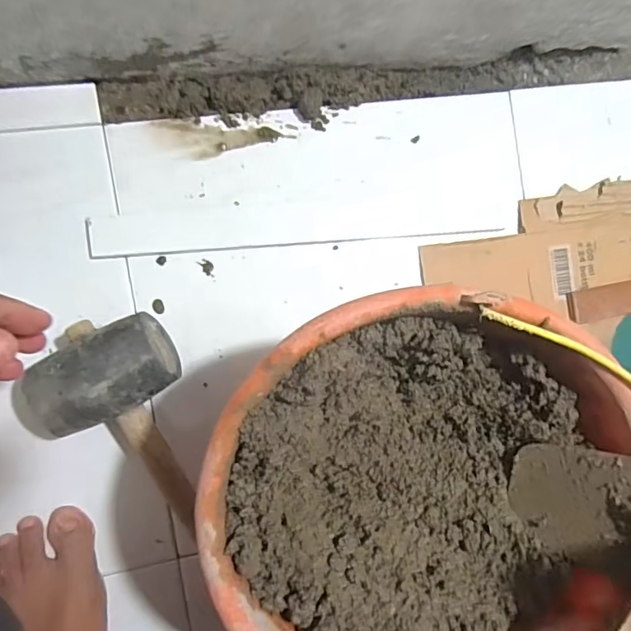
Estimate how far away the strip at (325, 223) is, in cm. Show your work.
Opposite edges: (88, 239), (512, 207)
True size ≈ 41.0 cm
Apparent size = sqrt((512 - 88)^2 + (239 - 207)^2) = 425 px
Focal length ≈ 500 px
Distance from the camera = focal length * true size / apparent size = 500 * 41.0 / 425 = 48.2 cm
